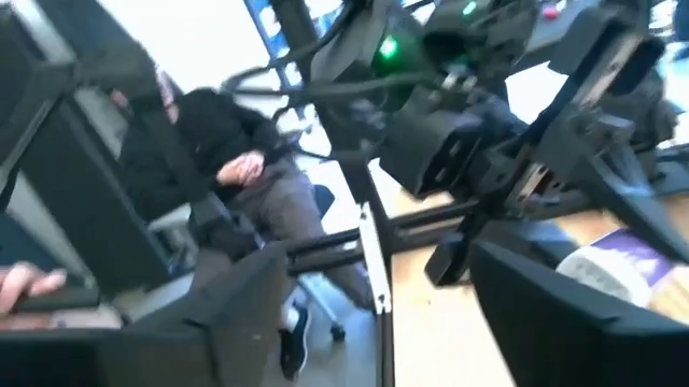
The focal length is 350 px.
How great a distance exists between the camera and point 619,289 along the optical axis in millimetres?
135

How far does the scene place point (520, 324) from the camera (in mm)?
80

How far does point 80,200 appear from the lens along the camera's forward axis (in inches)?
59.05

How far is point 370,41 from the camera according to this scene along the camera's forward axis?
0.21m

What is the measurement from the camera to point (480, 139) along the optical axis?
0.639 ft

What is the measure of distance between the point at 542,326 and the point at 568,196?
1.647ft

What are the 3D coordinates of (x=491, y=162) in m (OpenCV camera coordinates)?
(0.076, -0.017, 0.190)

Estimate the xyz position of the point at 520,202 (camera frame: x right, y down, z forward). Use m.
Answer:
(0.101, 0.005, 0.209)

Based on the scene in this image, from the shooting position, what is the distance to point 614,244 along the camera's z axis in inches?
5.90

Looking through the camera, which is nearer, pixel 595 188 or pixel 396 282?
pixel 595 188

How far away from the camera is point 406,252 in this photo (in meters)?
0.55

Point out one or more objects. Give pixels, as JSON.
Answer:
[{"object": "seated person", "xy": [231, 161]}]

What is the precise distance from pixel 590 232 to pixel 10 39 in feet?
5.58

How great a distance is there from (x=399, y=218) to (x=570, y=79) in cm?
42.7

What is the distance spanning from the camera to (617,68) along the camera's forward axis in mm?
169

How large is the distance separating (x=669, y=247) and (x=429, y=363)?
11.97 inches

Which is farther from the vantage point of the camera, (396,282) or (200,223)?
(200,223)

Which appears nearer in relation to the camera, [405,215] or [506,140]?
[506,140]
